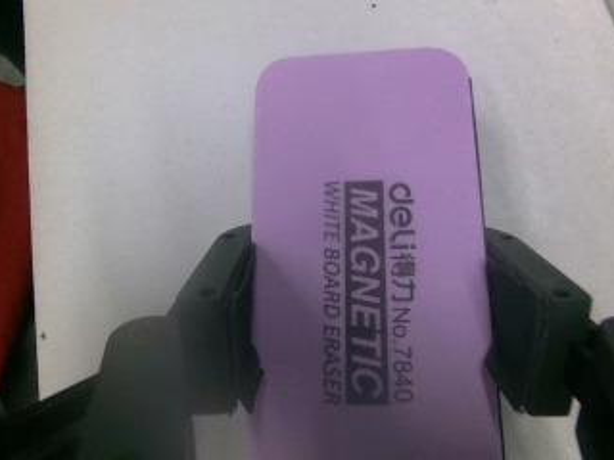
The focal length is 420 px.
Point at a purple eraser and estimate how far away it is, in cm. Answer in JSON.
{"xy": [373, 317], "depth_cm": 9.0}
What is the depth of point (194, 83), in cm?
13.3
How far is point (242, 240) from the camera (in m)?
0.086
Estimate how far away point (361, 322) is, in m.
0.090
